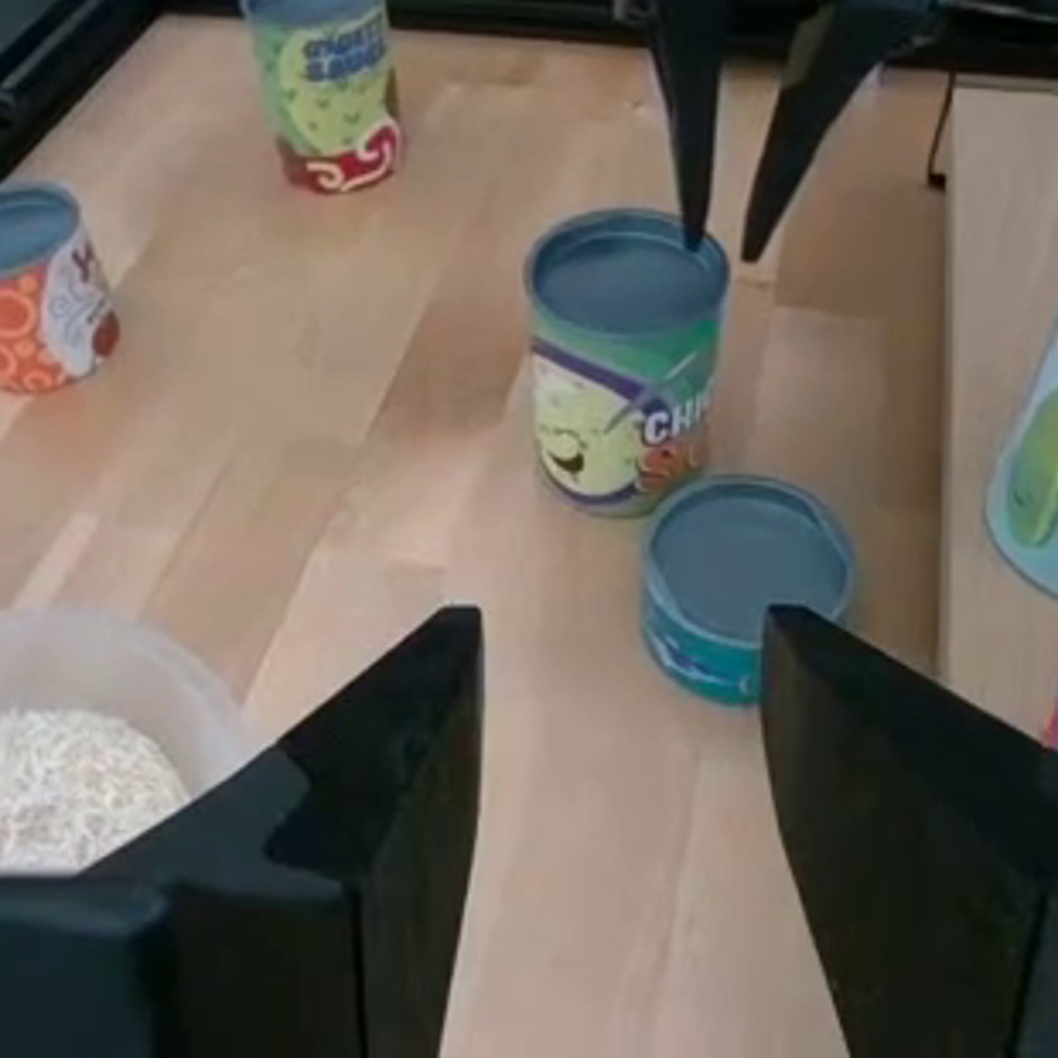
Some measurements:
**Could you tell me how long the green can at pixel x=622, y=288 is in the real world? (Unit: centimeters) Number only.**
10.1

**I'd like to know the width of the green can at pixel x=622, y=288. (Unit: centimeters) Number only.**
5.7

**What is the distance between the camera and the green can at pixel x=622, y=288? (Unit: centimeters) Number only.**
34.8

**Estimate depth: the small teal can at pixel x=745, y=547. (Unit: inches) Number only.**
13.5

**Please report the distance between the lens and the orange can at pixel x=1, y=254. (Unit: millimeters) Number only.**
428

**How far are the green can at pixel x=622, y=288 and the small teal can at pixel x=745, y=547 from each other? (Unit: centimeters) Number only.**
8.9

